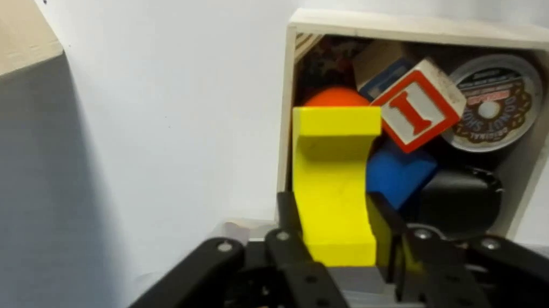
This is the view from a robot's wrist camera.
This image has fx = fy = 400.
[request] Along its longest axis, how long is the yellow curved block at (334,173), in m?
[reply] I'd guess 0.063 metres.
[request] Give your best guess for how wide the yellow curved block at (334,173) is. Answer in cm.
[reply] My estimate is 3.1 centimetres.
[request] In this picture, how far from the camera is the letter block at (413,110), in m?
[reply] I'd say 0.183 metres.
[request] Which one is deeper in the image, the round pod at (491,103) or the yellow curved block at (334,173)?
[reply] Probably the round pod.
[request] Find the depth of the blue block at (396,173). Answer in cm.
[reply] 20.6 centimetres.
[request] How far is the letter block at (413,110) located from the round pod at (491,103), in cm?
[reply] About 4.6 centimetres apart.
